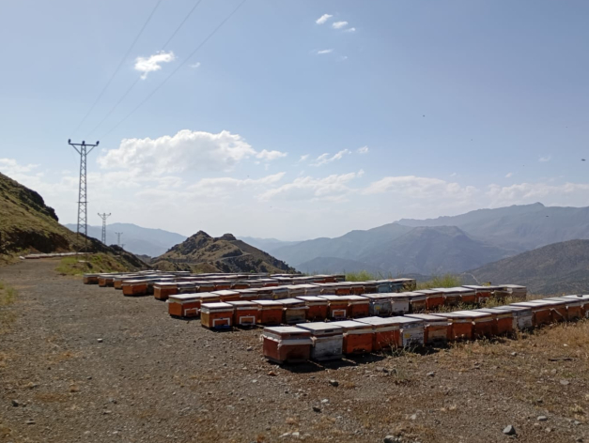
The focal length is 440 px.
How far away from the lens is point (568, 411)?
243 inches

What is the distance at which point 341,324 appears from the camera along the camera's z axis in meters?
9.06

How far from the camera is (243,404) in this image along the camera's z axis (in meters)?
6.32

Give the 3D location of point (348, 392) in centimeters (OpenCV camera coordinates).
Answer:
(86, 270, 689)

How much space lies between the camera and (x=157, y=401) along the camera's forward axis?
21.1ft

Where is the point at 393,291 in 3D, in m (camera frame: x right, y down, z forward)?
(3.96, 2.82, 17.48)

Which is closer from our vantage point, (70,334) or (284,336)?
(284,336)

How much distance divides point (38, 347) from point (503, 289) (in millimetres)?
14593

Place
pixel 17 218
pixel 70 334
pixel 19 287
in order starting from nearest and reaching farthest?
pixel 70 334 → pixel 19 287 → pixel 17 218

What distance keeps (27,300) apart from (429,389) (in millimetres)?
14238

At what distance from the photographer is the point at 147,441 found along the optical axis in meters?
5.20

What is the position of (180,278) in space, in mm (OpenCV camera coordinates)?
(-5248, 2643, 20463)

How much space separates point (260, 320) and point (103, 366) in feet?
14.9

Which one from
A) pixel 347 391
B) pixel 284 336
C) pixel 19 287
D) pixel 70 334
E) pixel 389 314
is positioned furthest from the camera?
pixel 19 287

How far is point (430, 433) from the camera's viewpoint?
5462 millimetres

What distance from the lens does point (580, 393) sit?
6875 mm

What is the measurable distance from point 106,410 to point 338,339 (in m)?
4.35

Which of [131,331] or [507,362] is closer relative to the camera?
[507,362]

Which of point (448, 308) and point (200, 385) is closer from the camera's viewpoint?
point (200, 385)

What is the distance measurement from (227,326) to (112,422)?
5732 millimetres

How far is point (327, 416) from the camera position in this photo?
19.5 feet

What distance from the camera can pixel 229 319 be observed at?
11.4m

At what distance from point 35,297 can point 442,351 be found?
14430 mm
